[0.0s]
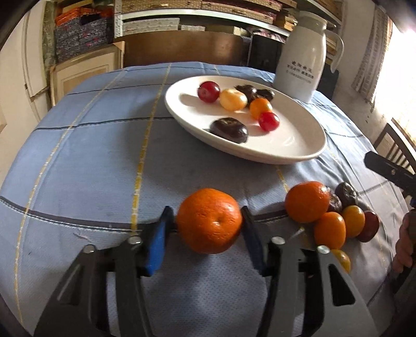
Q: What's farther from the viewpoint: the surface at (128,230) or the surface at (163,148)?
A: The surface at (163,148).
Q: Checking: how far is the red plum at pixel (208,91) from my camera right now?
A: Roughly 23.3 cm.
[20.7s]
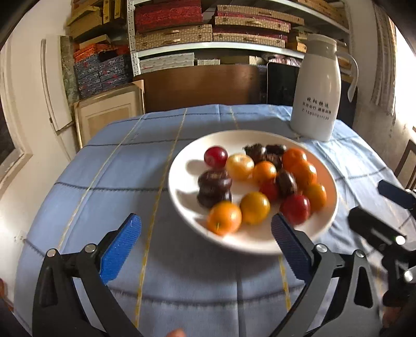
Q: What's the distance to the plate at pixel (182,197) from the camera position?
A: Roughly 20.3 cm.
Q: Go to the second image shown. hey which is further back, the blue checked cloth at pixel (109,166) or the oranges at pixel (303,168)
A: The blue checked cloth.
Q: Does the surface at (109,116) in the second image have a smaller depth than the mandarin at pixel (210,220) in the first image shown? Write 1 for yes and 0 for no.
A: 0
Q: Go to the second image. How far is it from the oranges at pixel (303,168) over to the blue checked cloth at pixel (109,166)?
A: Roughly 36.4 cm.
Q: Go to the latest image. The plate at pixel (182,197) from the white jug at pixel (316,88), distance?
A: Roughly 39.4 cm.
